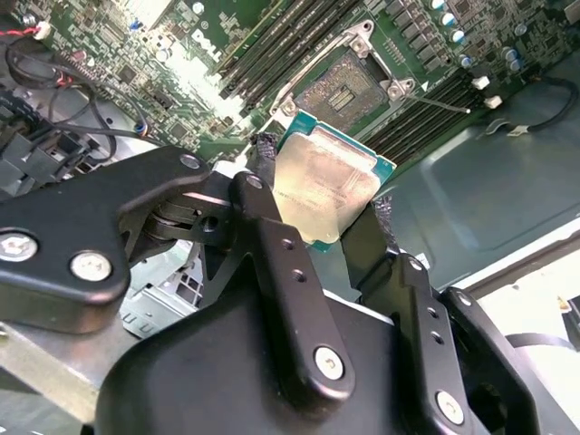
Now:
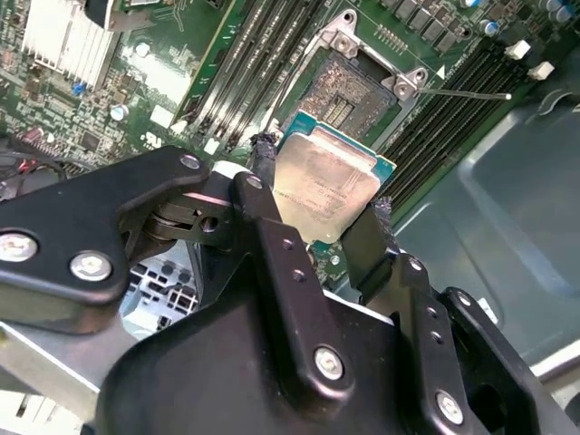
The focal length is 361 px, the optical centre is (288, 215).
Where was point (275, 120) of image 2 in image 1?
[291, 93]
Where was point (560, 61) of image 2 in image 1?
[507, 98]
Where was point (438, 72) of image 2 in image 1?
[422, 85]
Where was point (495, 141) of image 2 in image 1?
[452, 148]
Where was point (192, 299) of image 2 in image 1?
hidden
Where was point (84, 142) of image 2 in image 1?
[122, 73]
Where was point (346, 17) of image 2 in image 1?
[365, 26]
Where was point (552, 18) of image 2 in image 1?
[508, 66]
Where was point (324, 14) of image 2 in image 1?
[350, 19]
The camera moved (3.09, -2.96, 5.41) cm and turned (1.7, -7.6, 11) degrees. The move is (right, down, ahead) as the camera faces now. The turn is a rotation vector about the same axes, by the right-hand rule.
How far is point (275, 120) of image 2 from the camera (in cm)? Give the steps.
Same point in image 1: (291, 93)
Lens distortion: small
With the camera's turn undone = (291, 93) rotated by (-1.7, 7.6, -11) degrees = (316, 101)
Parallax in x = 316 − 275 = 41 px
Pixels from centre = 316 − 288 = 28 px
Depth = (focal length × move right − pixels from centre × move ahead) / parallax = (361 × 3.09 − 28 × 5.41) / 41 = (1115.49 − 151.48) / 41 = 964.01 / 41 = 23.5 cm
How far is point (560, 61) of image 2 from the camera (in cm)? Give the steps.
Same point in image 1: (507, 98)
Lens distortion: small
With the camera's turn undone = (507, 98) rotated by (-1.7, 7.6, -11) degrees = (547, 52)
Parallax in x = 547 − 560 = -13 px
Pixels from centre = 547 − 288 = 259 px
Depth = (focal length × move right − pixels from centre × move ahead) / parallax = (361 × 3.09 − 259 × 5.41) / (-13) = (1115.49 − 1401.19) / (-13) = -285.7 / (-13) = 22.0 cm
